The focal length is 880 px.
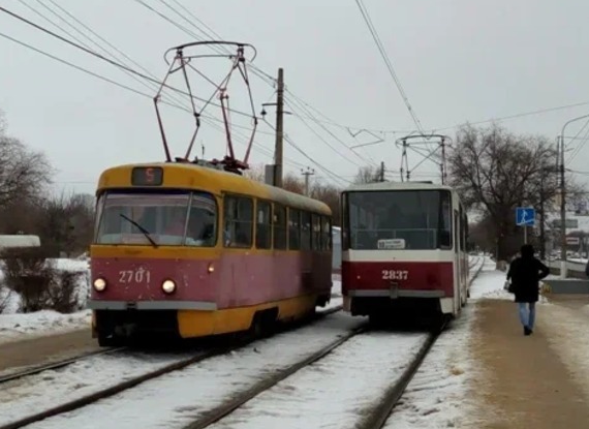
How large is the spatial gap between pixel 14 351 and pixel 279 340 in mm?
5003

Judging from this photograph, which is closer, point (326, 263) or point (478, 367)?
point (478, 367)

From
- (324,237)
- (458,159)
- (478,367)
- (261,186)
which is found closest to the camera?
(478,367)

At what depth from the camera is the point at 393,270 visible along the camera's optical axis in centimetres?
1792

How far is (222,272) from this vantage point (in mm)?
13372

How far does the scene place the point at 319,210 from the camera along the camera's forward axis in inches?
829

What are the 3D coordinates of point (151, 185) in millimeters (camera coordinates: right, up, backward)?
(-2202, 443, -13372)

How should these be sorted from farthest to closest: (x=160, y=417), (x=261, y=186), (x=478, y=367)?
1. (x=261, y=186)
2. (x=478, y=367)
3. (x=160, y=417)

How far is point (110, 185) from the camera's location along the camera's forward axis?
44.5 ft

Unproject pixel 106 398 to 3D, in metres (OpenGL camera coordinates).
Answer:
(-2.06, -2.03, -9.57)

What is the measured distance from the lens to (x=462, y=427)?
821cm

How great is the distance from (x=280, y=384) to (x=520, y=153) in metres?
58.6

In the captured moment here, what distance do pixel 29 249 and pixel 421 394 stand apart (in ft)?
44.8

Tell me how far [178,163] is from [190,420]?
19.1ft

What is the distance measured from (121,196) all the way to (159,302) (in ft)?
6.07

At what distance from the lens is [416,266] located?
58.5 ft

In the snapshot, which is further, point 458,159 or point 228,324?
point 458,159

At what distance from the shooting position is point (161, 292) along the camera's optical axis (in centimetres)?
1283

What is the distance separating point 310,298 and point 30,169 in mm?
58741

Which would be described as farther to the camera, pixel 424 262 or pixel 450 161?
pixel 450 161

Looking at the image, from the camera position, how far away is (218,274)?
1320cm

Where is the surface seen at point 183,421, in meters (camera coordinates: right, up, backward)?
(-1.08, -2.00, -8.50)

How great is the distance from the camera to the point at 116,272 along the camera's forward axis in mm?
12978
